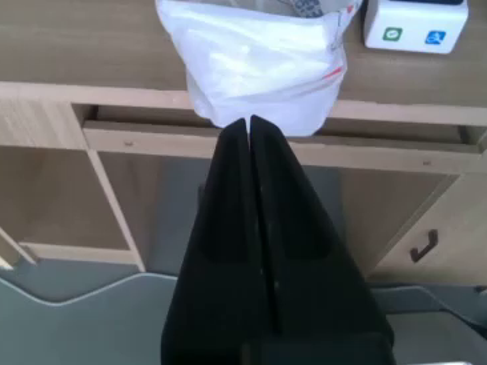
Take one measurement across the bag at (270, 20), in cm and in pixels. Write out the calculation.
True size ≈ 16.3 cm
Endpoints: (160, 20), (350, 20)
Size in the image = 350 - 160 = 190 px
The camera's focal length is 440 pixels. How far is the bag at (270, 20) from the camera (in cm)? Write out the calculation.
Distance = focal length × true size / size in the image = 440 × 16.3 / 190 = 37.7 cm
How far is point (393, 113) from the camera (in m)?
0.440
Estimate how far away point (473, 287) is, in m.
0.994
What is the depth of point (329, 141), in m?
0.513
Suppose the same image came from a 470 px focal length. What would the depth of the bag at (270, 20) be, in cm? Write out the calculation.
Distance = focal length × true size / size in the image = 470 × 16.3 / 190 = 40.3 cm
